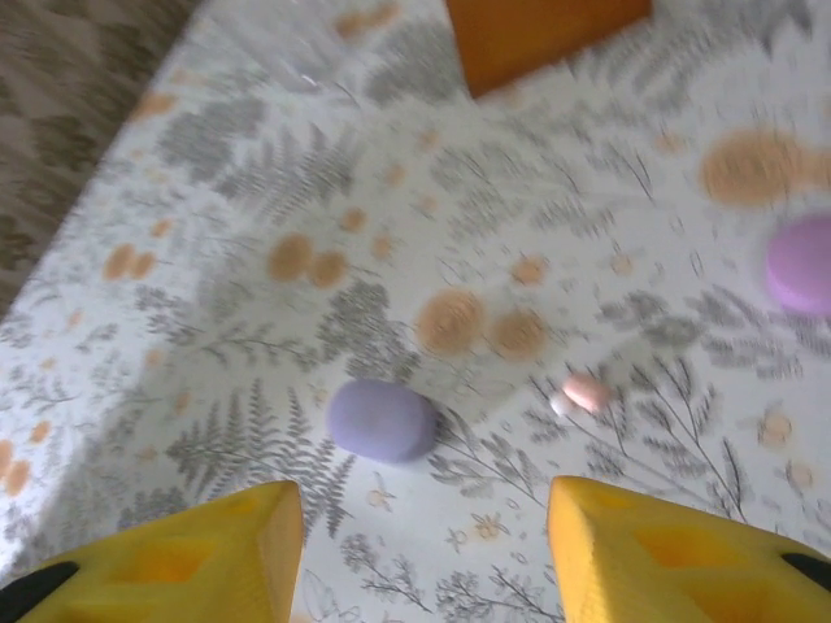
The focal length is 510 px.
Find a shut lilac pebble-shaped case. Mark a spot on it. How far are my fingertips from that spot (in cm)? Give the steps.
Where the fingertips would meet: at (425, 504), depth ≈ 9.3 cm
Shut lilac pebble-shaped case: at (381, 419), depth ≈ 25.8 cm
Ahead = object depth − fingertip depth = 25.8 − 9.3 = 16.5 cm
Right of the fingertips ≈ -2.1 cm
Down from the fingertips ≈ 2.0 cm
Distance = √(ahead² + right² + down²) = √(16.5² + (-2.1)² + 2.0²) = 16.8 cm
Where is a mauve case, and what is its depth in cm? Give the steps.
Pixel: (799, 264)
Edges: (797, 219), (797, 313)
Apparent span = 313 − 219 = 94 px
Actual span ≈ 3.9 cm
Distance = focal length × actual span ÷ apparent span = 510 × 3.9 ÷ 94 = 21.2 cm
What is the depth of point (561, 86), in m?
0.325
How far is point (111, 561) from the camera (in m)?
0.064
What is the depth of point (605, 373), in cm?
24.5
